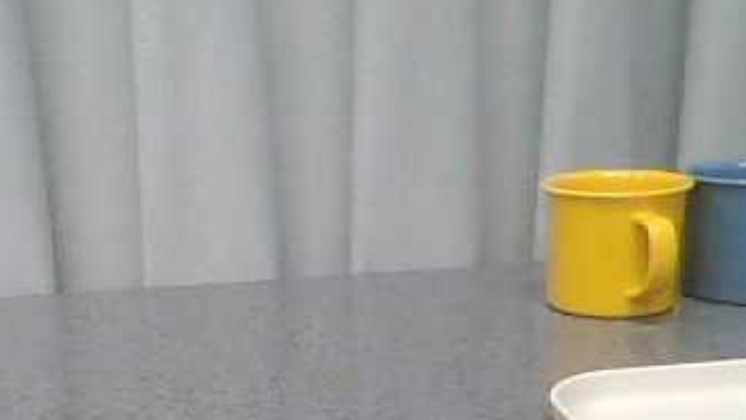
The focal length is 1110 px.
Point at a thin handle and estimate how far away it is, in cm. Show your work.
Position in the image: (654, 225)
Edges: (650, 297), (657, 214)
Size in pixels = √((657 − 650)² + (297 − 214)²) = 83 px
Real size ≈ 4.5 cm
Depth = focal length × real size ÷ size in pixels = 1110 × 4.5 ÷ 83 = 60.2 cm
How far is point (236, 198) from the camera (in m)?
0.703
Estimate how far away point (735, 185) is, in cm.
57.7
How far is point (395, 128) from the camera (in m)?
0.690
